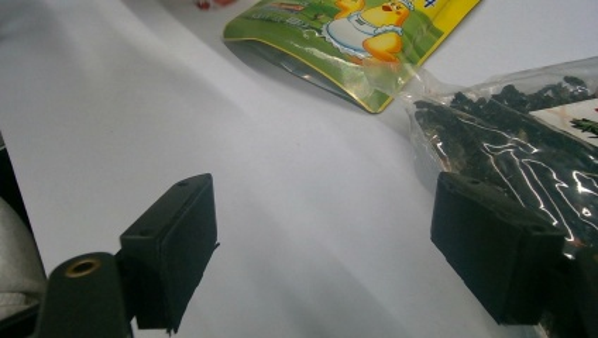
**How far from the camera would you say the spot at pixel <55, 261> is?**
It's 5.8 inches away.

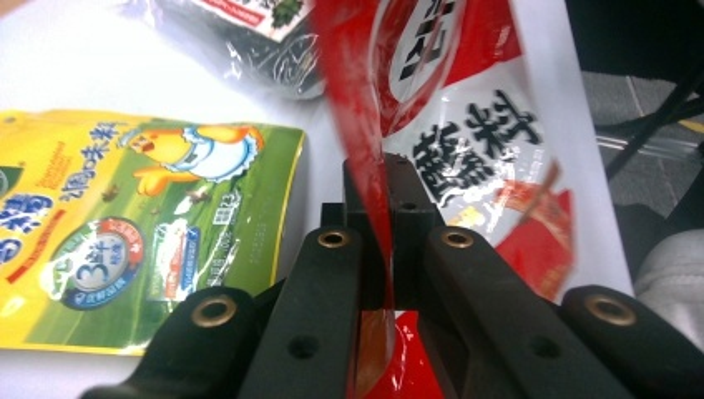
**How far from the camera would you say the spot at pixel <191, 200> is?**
It's 6.9 inches away.

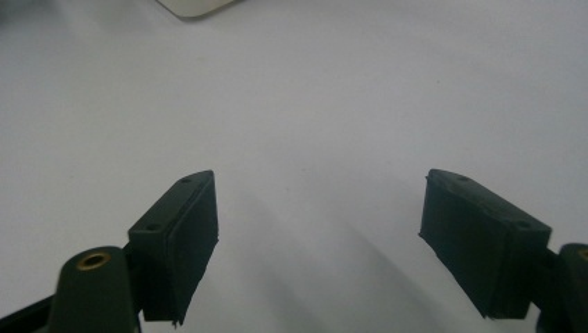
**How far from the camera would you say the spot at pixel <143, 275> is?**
It's 2.6 inches away.

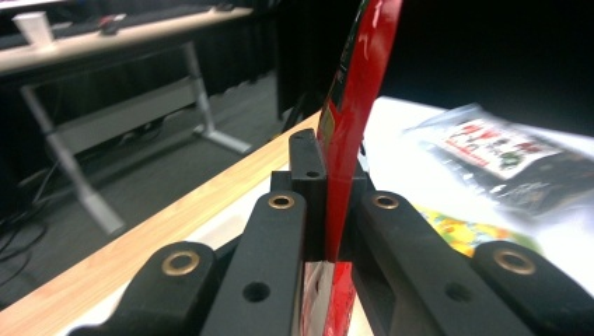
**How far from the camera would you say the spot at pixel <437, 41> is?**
It's 25.2 inches away.

